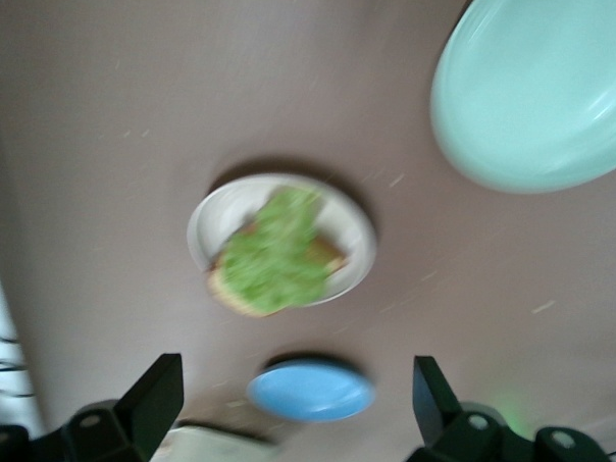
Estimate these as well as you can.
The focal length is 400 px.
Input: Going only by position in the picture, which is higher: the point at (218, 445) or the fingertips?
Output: the fingertips
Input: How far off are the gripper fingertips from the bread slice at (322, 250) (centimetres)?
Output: approx. 28.3 cm
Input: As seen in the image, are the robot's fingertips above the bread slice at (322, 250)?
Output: no
